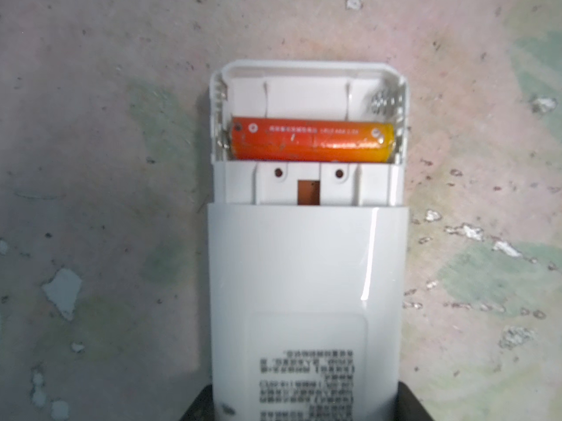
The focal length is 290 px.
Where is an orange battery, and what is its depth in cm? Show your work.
Location: (265, 138)
Edge pixels: (230, 138), (394, 142)
Size in pixels = √((394 − 230)² + (142 − 138)²) = 164 px
Actual size ≈ 4.4 cm
Depth = focal length × actual size ÷ size in pixels = 290 × 4.4 ÷ 164 = 7.8 cm
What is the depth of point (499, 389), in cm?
9.7
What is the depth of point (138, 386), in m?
0.10
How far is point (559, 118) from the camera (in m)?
0.09
